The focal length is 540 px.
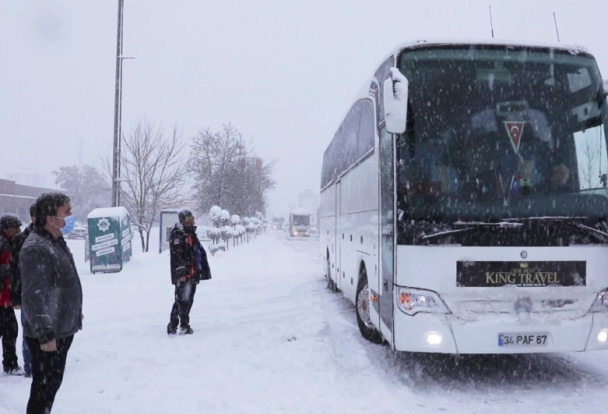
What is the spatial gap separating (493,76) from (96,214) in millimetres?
14785

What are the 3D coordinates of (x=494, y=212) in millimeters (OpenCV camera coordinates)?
(1891, 55, 5380)

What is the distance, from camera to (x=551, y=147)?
18.4 ft

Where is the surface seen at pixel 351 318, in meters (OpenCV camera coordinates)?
(0.85, 2.00, 9.68)

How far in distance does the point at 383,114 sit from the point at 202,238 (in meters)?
37.4

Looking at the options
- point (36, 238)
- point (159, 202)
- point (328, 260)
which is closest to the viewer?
point (36, 238)

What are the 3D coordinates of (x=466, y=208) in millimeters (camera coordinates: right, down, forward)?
(1616, 16, 5390)

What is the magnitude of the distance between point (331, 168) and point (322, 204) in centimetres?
205

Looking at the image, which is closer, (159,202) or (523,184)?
(523,184)

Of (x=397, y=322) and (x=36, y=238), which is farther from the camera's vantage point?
(x=397, y=322)

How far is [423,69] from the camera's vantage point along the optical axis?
582 centimetres

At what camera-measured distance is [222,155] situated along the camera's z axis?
36435mm

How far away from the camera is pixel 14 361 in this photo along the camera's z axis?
20.3 ft

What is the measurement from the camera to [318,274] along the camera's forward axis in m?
17.9

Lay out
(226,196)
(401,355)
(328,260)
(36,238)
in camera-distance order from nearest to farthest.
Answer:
(36,238) < (401,355) < (328,260) < (226,196)

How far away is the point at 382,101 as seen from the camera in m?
6.49

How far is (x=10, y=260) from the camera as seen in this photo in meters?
5.91

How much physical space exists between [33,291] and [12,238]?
255cm

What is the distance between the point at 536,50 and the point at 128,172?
2514 centimetres

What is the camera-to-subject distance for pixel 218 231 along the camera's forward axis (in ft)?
87.8

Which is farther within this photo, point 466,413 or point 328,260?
point 328,260

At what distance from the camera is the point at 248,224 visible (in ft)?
139

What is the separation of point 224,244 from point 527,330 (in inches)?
990
